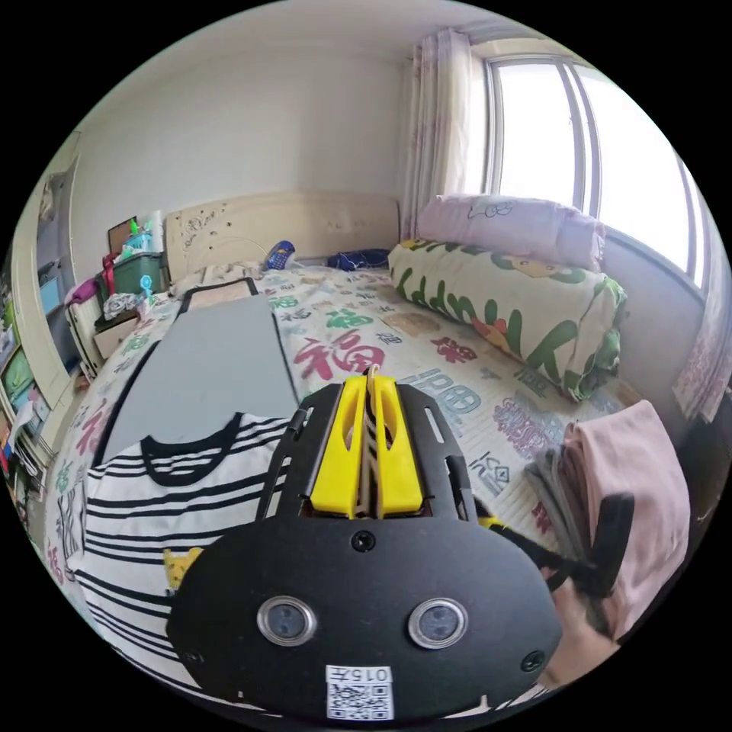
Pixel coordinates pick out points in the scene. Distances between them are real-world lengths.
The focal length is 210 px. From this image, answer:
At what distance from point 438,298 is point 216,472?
3.437ft

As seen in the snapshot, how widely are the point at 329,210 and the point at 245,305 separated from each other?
64.92 inches

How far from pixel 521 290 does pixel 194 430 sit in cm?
105.6

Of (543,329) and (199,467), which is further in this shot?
(543,329)

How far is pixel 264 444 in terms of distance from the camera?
0.391m

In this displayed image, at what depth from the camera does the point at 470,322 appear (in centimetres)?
85.6

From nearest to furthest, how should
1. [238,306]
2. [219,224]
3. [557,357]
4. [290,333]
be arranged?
1. [557,357]
2. [290,333]
3. [238,306]
4. [219,224]

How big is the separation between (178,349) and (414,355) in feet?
3.146

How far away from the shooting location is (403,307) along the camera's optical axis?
3.635ft

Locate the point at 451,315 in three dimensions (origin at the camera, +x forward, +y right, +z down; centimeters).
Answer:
(94.8, 38.4, -27.9)

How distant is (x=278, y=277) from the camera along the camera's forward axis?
1.524 meters

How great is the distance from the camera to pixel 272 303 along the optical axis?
1109 mm

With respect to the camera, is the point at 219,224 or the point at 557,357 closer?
the point at 557,357

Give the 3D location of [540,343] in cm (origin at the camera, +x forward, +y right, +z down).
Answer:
(56.6, 55.5, -10.1)

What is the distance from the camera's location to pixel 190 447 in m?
0.354

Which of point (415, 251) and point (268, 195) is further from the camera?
point (268, 195)

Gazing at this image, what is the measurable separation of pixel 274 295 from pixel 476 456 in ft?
4.397

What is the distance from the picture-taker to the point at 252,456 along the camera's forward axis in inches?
14.50

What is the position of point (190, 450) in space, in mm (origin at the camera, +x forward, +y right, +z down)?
(350, -392, 165)

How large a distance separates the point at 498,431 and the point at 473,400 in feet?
0.381

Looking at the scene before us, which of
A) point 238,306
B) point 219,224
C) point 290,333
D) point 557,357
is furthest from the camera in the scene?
point 219,224

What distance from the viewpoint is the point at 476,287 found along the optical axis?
0.760 m

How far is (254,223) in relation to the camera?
5.439 feet
